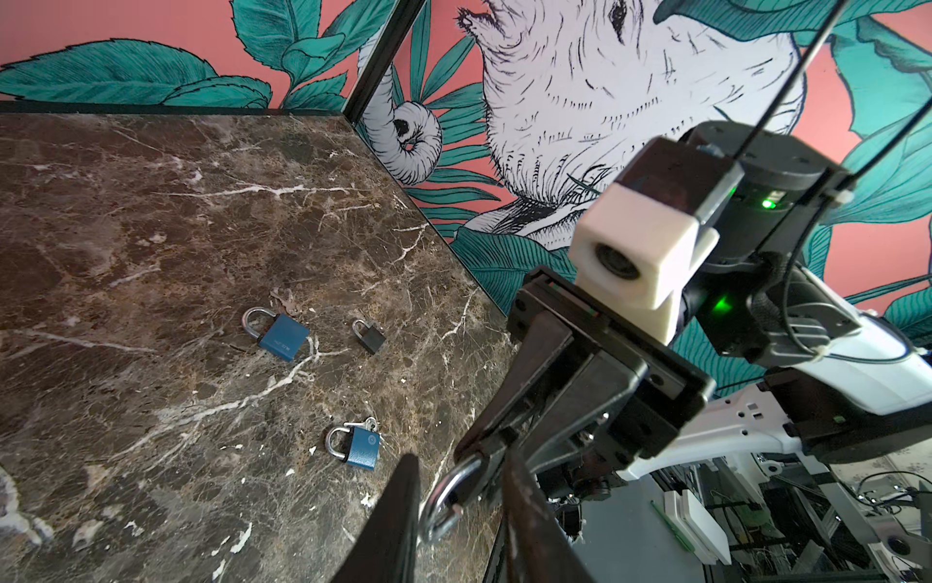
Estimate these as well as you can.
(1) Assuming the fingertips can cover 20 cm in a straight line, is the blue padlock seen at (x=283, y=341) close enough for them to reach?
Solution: no
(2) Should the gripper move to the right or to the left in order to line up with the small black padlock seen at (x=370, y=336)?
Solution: left
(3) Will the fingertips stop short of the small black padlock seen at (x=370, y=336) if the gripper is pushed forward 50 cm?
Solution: no
